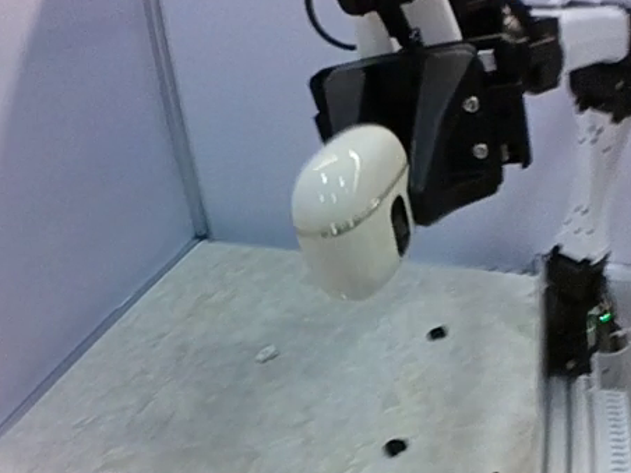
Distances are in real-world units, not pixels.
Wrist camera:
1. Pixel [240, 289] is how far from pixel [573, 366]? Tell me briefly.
Pixel [573, 366] and pixel [240, 289] are 56.8 cm apart.
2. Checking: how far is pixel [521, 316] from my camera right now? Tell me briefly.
Pixel [521, 316] is at a depth of 69.3 cm.
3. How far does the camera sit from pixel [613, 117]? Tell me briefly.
Pixel [613, 117] appears at a camera distance of 44.9 cm.
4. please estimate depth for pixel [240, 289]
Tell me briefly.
Pixel [240, 289] lies at roughly 84.6 cm from the camera.
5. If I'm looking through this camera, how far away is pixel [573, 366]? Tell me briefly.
The picture puts pixel [573, 366] at a depth of 57.1 cm.
